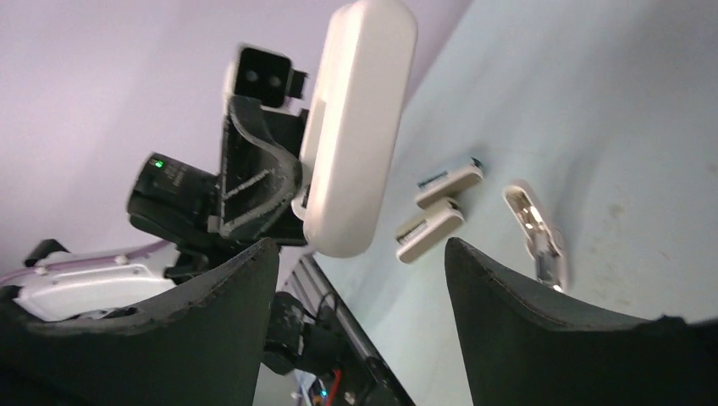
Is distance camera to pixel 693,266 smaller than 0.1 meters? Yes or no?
no

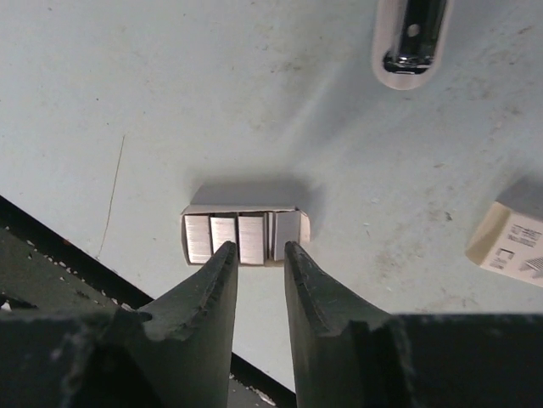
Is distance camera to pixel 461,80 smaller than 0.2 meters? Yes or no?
yes

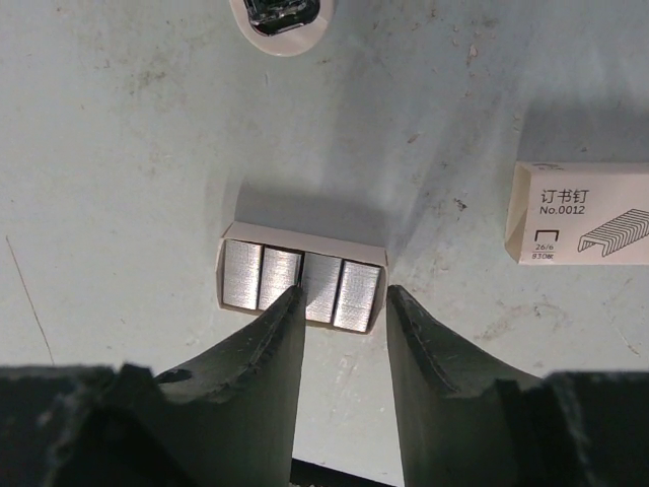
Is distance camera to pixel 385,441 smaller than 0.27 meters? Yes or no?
yes

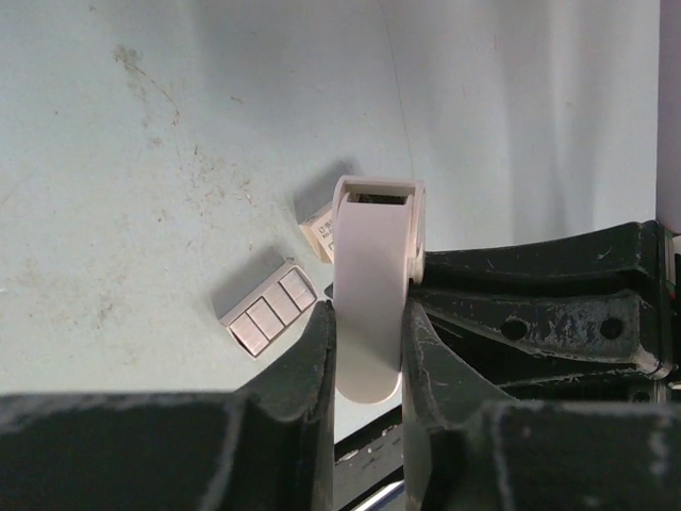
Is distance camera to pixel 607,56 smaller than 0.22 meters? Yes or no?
no

